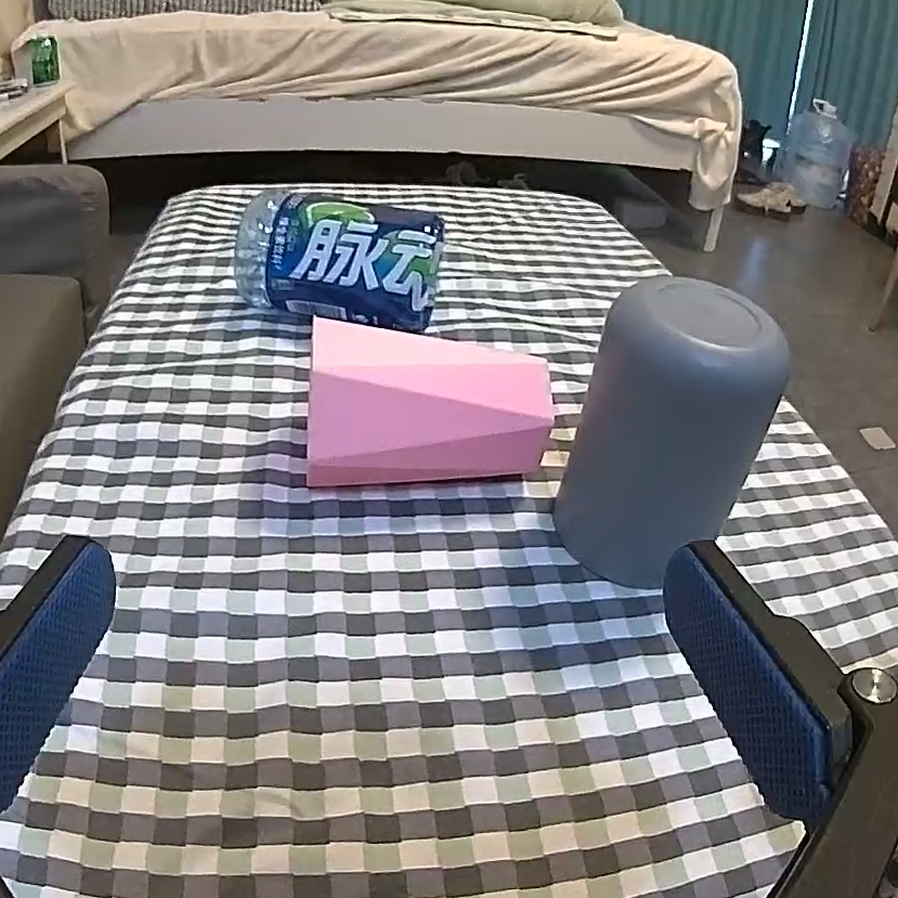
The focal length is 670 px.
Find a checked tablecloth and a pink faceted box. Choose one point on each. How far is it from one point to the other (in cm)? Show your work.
Checked tablecloth: at (368, 695), depth ≈ 19.2 cm
Pink faceted box: at (424, 408), depth ≈ 24.8 cm
Gap in the image plane ≈ 9.0 cm
Depth gap = 24.8 - 19.2 = 5.6 cm
Straight-line distance = sqrt(gap in the image plane^2 + depth gap^2) = sqrt(9.0^2 + 5.6^2) = 10.6 cm
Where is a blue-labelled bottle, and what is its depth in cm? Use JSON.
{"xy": [348, 259], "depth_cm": 35.1}
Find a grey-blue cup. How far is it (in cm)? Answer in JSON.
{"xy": [673, 429], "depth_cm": 19.8}
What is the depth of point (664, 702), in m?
0.19
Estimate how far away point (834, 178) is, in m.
2.43
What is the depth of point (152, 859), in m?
0.14
